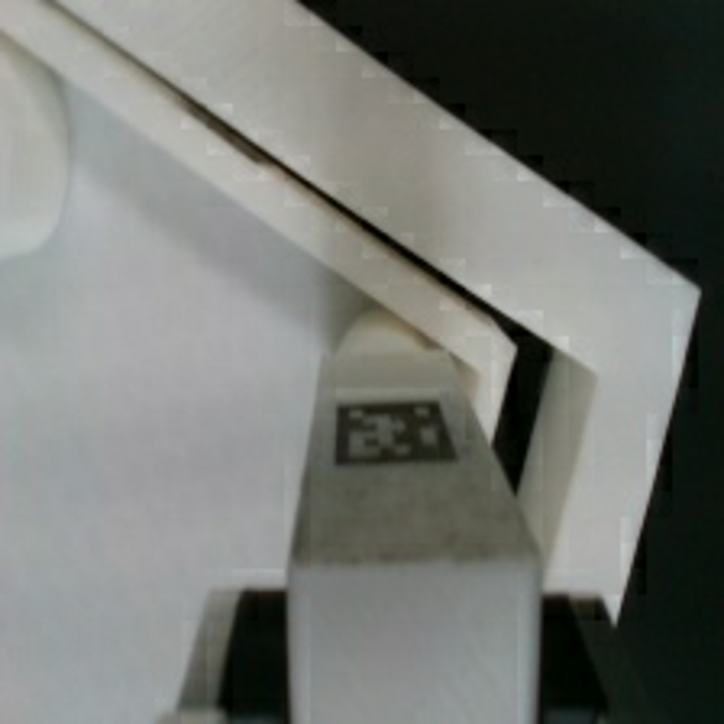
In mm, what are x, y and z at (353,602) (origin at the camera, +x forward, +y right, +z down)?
(64, -2, 17)

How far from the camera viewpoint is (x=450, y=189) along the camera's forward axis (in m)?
0.12

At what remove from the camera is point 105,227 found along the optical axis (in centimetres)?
14.8

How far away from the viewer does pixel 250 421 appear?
15.3 cm

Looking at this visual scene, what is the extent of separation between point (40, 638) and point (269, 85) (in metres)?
0.12

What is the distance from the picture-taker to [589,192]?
14.8 centimetres

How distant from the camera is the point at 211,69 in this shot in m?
0.12

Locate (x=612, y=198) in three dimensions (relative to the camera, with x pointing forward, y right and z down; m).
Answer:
(0.149, 0.071, -0.026)

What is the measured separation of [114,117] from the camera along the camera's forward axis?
0.475 ft

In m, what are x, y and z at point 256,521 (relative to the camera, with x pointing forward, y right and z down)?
(0.156, -0.034, 0.029)

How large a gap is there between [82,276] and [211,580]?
64mm

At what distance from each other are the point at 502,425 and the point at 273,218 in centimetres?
7.5

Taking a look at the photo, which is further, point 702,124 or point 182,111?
point 702,124

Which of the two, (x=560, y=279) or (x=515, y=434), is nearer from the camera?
(x=560, y=279)

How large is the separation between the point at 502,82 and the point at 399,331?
51mm

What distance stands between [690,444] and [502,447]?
58 millimetres

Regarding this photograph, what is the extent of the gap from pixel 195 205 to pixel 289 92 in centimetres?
4.2

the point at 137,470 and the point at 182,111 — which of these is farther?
the point at 137,470

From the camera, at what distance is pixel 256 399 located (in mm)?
153

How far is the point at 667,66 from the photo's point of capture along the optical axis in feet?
0.48

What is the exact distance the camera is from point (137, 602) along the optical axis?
0.524 ft
